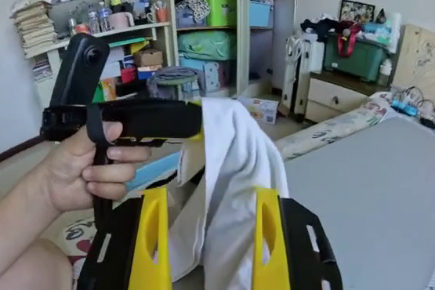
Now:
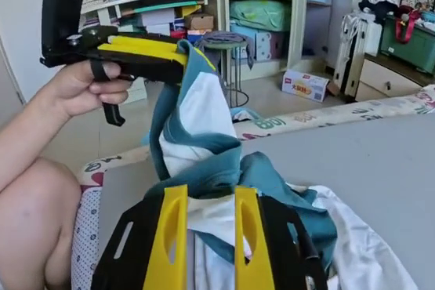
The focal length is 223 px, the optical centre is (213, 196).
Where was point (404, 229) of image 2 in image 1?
[385, 242]
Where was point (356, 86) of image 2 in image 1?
[304, 104]
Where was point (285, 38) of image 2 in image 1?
[232, 66]
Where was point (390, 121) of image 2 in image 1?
[349, 138]
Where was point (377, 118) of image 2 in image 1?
[336, 139]
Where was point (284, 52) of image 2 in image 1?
[231, 80]
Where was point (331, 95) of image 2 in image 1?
[281, 116]
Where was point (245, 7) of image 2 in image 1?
[192, 39]
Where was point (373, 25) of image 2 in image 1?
[316, 44]
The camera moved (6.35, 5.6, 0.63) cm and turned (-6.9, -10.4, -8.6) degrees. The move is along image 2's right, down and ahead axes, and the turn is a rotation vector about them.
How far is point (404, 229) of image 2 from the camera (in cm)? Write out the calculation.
Same point in image 1: (385, 242)
Lens distortion: too large to triangulate
Depth by eye: about 33.9 cm
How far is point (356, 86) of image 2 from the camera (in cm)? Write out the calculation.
Same point in image 1: (304, 104)
Lens distortion: too large to triangulate
Depth by eye: about 163.5 cm
